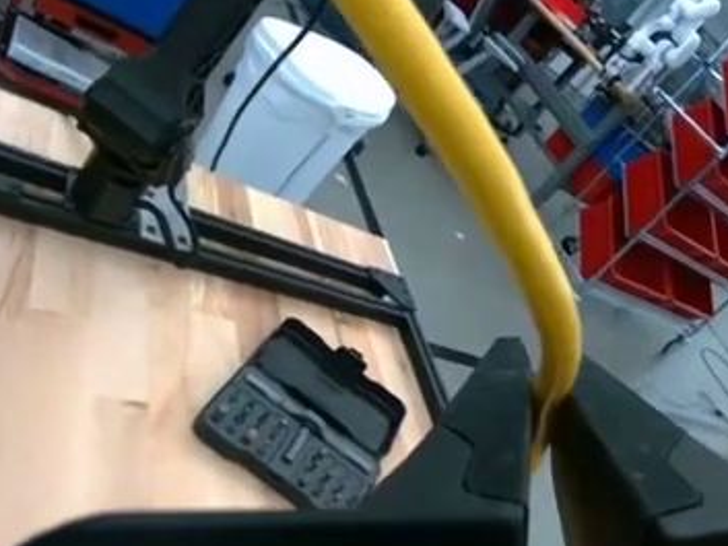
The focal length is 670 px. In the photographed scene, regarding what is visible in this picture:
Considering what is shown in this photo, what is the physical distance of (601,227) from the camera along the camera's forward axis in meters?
3.16

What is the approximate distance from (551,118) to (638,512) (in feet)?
12.98

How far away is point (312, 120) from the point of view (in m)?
1.79

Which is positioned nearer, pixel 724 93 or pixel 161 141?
pixel 161 141

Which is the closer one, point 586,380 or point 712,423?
point 586,380

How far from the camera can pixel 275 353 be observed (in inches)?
25.95

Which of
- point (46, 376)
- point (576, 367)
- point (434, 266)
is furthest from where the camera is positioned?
point (434, 266)

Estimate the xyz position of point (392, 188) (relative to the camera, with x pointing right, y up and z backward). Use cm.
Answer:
(14.3, 38.8, -308.0)

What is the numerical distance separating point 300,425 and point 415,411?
0.588ft

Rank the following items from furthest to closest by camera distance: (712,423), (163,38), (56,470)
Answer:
(712,423) > (163,38) > (56,470)

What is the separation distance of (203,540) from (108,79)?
60.4 centimetres

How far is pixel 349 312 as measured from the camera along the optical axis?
79.8 centimetres

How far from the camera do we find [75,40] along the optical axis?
2012 millimetres

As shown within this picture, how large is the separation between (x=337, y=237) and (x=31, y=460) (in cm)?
48.6

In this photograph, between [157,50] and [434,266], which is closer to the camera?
[157,50]

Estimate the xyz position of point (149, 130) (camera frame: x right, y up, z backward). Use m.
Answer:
(-0.172, 0.117, -0.579)

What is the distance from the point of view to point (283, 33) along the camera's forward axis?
1.76m

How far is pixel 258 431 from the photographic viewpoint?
574 millimetres

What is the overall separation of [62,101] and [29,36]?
190mm

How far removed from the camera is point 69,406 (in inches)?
20.42

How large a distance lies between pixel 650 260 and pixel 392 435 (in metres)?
2.85

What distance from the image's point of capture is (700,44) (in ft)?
9.92

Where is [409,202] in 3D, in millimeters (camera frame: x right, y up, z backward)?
(218, 323, -3078)
